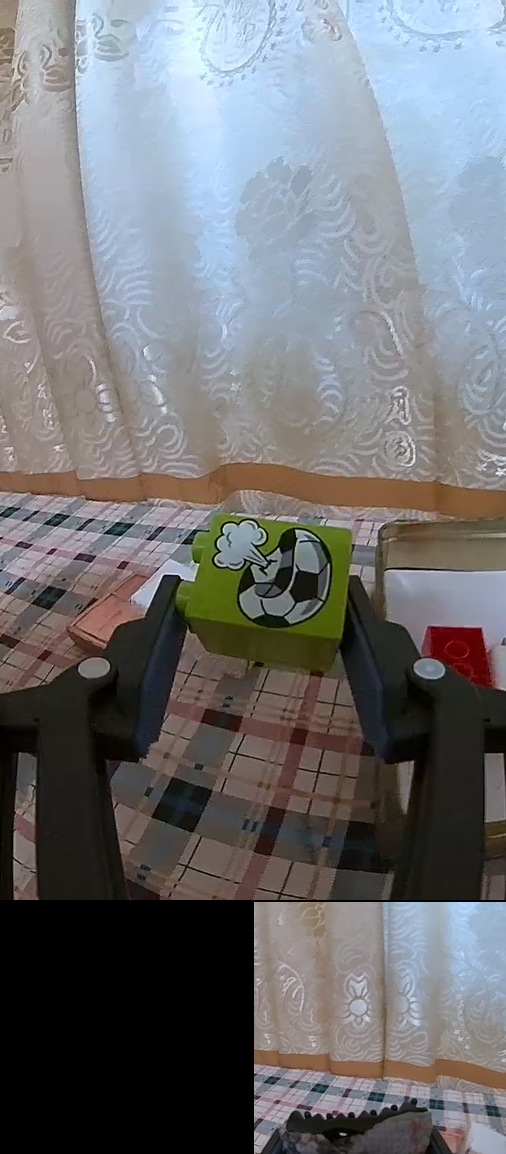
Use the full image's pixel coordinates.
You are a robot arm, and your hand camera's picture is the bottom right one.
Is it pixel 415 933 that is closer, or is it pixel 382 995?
pixel 415 933

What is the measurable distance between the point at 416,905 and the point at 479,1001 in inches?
6.36

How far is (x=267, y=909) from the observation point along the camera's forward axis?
1.000 feet

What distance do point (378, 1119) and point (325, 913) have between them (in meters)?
0.293

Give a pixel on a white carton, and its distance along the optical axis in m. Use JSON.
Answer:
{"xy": [496, 1148], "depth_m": 0.178}

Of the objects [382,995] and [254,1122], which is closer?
[254,1122]

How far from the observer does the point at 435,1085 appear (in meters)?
0.356

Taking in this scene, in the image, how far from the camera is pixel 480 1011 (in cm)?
33.0

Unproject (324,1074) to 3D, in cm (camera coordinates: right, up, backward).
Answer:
(-9.2, -7.5, -37.1)

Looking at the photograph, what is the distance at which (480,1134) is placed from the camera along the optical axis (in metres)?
0.190

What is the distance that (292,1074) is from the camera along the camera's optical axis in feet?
1.193

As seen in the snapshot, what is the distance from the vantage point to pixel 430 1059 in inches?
13.50

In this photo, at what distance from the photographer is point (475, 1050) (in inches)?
13.70

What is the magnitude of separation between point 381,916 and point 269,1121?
295 mm

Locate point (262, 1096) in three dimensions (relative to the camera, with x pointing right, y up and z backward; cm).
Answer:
(-16.6, -9.3, -29.1)

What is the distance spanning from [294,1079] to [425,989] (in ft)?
0.785

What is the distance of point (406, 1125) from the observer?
0.312 ft

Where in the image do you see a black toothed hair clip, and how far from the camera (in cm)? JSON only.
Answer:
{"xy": [359, 1148], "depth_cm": 8.5}
